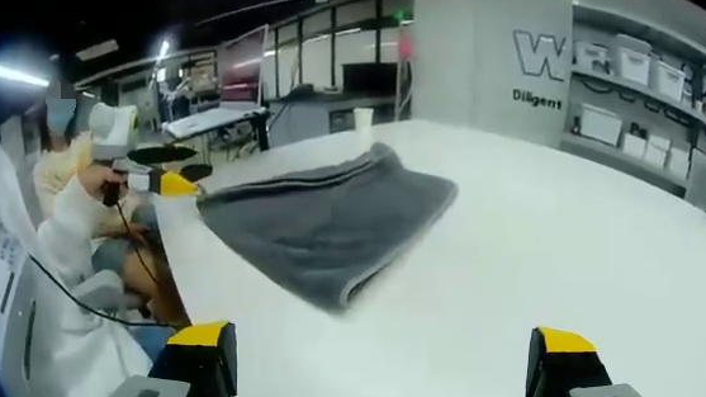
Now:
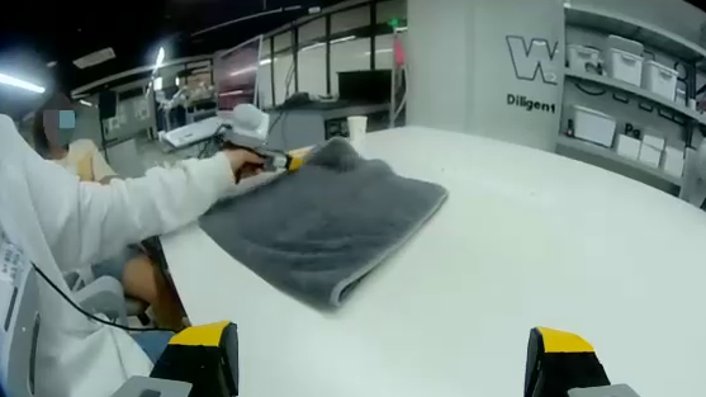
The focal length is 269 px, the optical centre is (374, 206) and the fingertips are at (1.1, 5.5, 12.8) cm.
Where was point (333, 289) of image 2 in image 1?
[341, 288]
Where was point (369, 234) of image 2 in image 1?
[378, 231]
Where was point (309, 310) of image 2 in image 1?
[316, 309]
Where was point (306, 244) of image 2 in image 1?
[313, 240]
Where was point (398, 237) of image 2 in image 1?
[408, 235]
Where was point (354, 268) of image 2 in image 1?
[363, 266]
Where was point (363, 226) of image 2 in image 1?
[372, 223]
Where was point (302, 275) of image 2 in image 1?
[309, 273]
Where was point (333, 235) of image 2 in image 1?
[342, 231]
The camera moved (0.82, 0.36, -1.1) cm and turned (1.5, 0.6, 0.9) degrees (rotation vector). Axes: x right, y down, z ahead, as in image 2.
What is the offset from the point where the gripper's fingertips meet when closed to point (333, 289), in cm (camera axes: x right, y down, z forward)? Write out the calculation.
Match in image 1: (341, 288)
Lens distortion: small
Corrected for the turn = (341, 288) rotated by (-1.5, -0.6, -0.9) degrees = (339, 296)
Disparity in y = 296 - 289 = 7 px, too small to triangulate
Depth by eye ≈ 25.2 cm
Right of the camera ≈ -4.1 cm
Down from the camera ≈ 8.1 cm
Offset = (right, down, depth) - fingertips = (-4.1, 8.1, 25.2) - (1.1, 5.5, 12.8) = (-5.2, 2.6, 12.4) cm
If I closed now, would that point be between the fingertips? no
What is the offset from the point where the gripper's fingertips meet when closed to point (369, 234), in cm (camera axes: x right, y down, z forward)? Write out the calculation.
Match in image 1: (378, 231)
Lens distortion: small
Corrected for the turn = (378, 231) rotated by (-1.5, -0.6, -0.9) degrees = (376, 238)
Disparity in x = 376 - 369 = 7 px, too small to triangulate
Depth by eye ≈ 35.4 cm
Right of the camera = (x - centre x) × depth / focal length = (369 - 374) × 35.4 / 269 = -0.7 cm
Down from the camera = (y - centre y) × depth / focal length = (234 - 206) × 35.4 / 269 = 3.7 cm
Offset = (right, down, depth) - fingertips = (-0.7, 3.7, 35.4) - (1.1, 5.5, 12.8) = (-1.8, -1.8, 22.6) cm
If I closed now, would that point be between the fingertips? no
